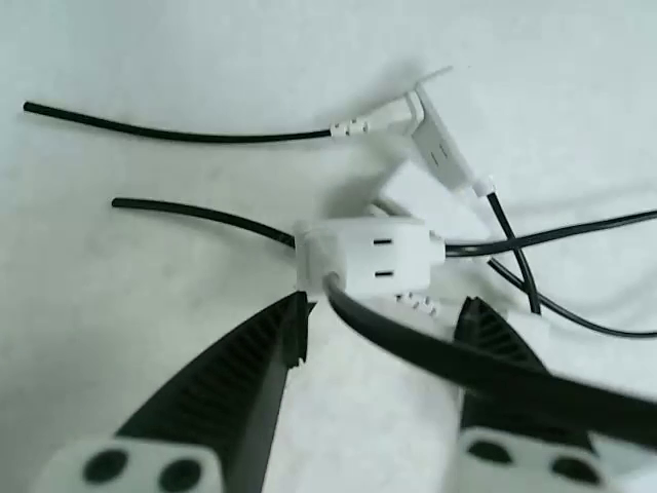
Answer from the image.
Question: If I'm looking through this camera, how far away is the two-slot white socket near (375, 257) (centimeters)?
Answer: 17.5 centimetres.

Question: What's the as-the-crow-flies distance from the two-slot white socket near (375, 257) to pixel (402, 155) (centimeters)?
Answer: 6.9 centimetres.

Question: Give me the depth of pixel (562, 158). Give it in centimeters.
Answer: 23.3 centimetres.

Question: From where this photo was taken, how far away is pixel (592, 134) (centimeters)?
Answer: 23.8 centimetres.

Question: please estimate depth for pixel (533, 307)
Give it in centimeters.
Answer: 21.4 centimetres.

